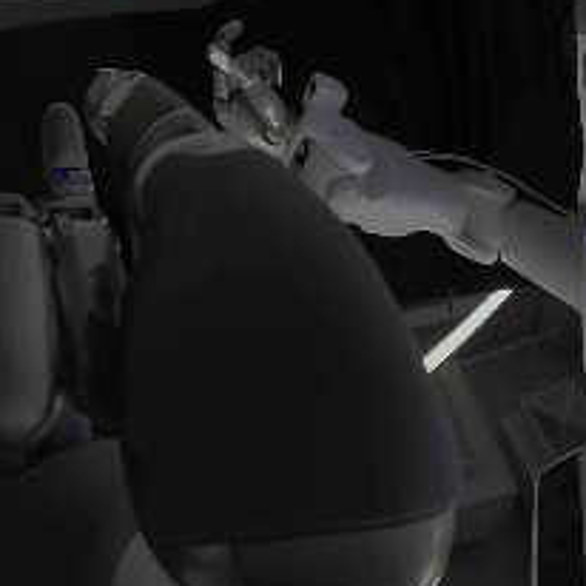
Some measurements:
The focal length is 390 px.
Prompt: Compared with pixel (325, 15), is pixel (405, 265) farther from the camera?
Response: yes

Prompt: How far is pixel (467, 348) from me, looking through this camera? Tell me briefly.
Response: About 9.4 ft from the camera.

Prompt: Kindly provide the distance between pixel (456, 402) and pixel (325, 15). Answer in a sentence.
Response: It comes to 6.6 ft.

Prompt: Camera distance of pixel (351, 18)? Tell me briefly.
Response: Depth: 3.7 ft.

